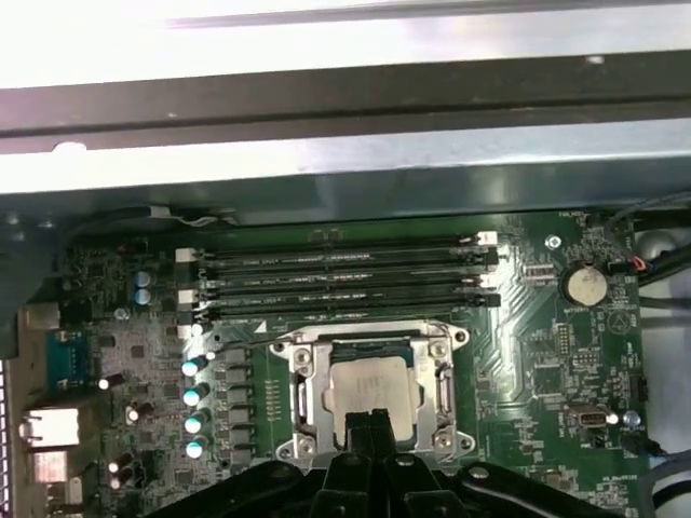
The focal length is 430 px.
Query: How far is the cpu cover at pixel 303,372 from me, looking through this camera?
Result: about 21.9 centimetres
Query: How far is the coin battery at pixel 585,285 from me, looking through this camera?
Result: about 21.7 centimetres
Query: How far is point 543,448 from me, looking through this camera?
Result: about 22.2 centimetres
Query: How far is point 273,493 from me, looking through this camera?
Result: about 9.8 centimetres
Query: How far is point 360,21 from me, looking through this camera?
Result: about 25.0 centimetres
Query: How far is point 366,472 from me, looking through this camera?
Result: about 10.5 centimetres
